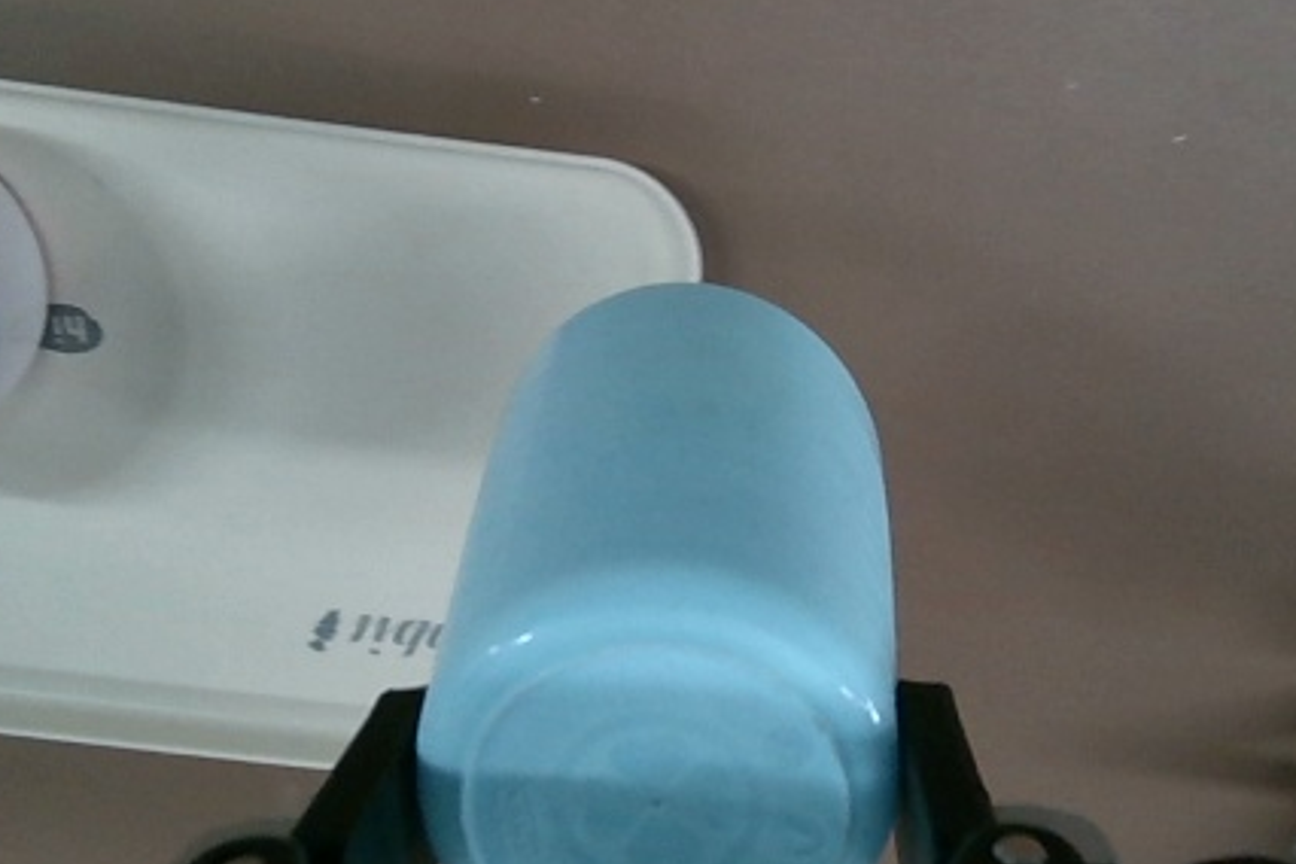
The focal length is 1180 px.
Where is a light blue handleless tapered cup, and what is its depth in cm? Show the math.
Location: (655, 749)
Opposite edges: (445, 635), (892, 635)
Size in pixels = 892 - 445 = 447 px
True size ≈ 5.3 cm
Depth = focal length * true size / size in pixels = 1180 * 5.3 / 447 = 14.0 cm
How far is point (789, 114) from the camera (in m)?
0.36
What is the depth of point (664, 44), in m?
0.36
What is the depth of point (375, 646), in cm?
39.8
